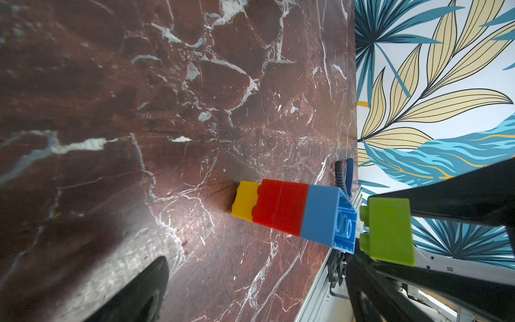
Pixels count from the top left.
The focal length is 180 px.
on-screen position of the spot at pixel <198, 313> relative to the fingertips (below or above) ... below
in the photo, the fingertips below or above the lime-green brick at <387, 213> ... below
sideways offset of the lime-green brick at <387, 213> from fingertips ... right by 3 inches
